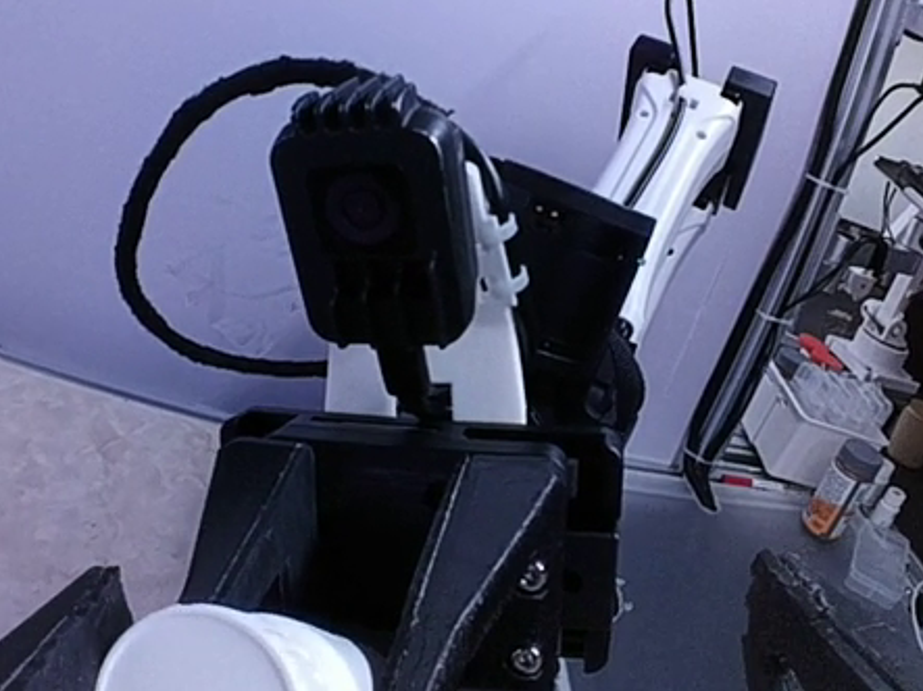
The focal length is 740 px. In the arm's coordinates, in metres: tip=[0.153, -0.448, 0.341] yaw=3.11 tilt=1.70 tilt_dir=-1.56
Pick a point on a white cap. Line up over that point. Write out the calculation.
White cap: pixel (201, 673)
Going straight down, the gripper lands at: (415, 673)
Gap right in the image ≈ -0.029 m
Gap up in the image ≈ -0.018 m
Image right, in the arm's axes = (cos(yaw), sin(yaw)) = (cos(3.11), sin(3.11)) = (-1.000, 0.032)
Image up, in the arm's axes = (-sin(yaw), cos(yaw)) = (-0.032, -1.000)
Move = gap right * image right + gap up * image up = -0.029 * (-1.000, 0.032) + (-0.018) * (-0.032, -1.000) = (0.030, 0.017) m
Goal = tip + move = (0.153, -0.448) + (0.030, 0.017) = (0.183, -0.431) m
Length of the move = sqrt(0.030^2 + 0.017^2) = 0.034 m
Lined up before moving (within 0.02 m)? 0.034 >= 0.02, so no
